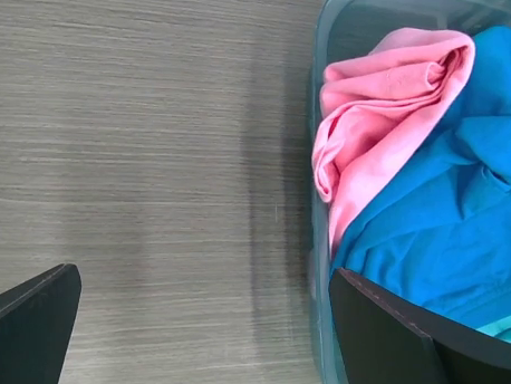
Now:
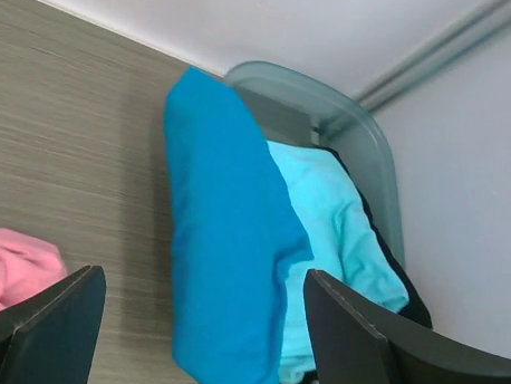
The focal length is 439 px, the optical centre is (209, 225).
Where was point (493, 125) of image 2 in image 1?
out of view
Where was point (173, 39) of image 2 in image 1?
out of view
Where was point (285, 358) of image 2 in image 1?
hidden
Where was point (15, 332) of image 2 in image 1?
on the gripper
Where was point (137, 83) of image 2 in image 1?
[194, 36]
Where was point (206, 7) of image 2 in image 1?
out of view
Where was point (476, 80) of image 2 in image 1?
out of view
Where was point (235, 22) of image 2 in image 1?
out of view
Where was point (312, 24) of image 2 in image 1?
out of view
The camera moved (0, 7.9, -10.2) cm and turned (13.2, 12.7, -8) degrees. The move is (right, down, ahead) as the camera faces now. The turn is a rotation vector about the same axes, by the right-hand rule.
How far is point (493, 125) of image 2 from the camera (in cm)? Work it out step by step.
Same point in image 1: out of view, so can't triangulate
Estimated depth ≈ 43.4 cm
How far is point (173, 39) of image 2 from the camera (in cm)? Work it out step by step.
Same point in image 1: out of view, so can't triangulate
Estimated depth ≈ 51.9 cm
